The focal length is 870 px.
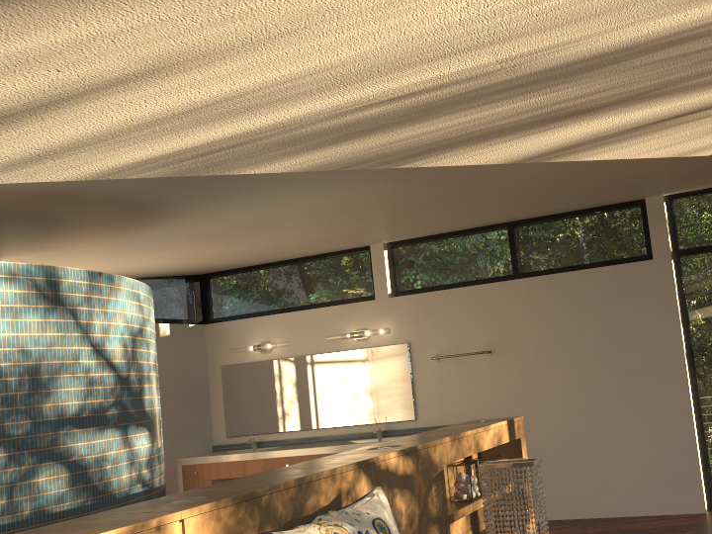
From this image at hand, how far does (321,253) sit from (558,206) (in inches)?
99.8

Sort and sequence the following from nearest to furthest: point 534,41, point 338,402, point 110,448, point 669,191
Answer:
point 534,41 → point 110,448 → point 669,191 → point 338,402

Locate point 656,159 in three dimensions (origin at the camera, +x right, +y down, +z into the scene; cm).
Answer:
(152, -54, 429)

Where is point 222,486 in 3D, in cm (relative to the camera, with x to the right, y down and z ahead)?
(-40, 66, 270)

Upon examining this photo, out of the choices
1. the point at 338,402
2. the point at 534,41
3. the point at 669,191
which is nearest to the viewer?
the point at 534,41

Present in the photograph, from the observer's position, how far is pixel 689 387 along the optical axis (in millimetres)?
6511

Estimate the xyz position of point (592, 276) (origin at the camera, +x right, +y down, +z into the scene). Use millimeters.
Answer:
(1909, 75, 6901)

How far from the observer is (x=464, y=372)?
735 cm

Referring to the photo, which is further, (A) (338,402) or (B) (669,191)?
(A) (338,402)

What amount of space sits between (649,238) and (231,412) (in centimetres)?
415

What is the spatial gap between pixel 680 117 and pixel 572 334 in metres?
3.54

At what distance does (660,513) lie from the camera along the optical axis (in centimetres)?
652

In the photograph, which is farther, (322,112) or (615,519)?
(615,519)

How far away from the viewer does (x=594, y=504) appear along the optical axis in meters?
6.75

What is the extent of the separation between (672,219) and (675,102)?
3.56m

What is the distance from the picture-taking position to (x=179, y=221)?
422 centimetres

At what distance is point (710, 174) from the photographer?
18.1 feet

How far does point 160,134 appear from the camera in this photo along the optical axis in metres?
2.63

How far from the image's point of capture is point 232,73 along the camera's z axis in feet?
7.68

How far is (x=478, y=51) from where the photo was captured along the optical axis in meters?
2.53

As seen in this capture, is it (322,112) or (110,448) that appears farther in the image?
(110,448)

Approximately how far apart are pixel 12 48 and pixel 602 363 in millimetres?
5653

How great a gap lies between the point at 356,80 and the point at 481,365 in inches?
198
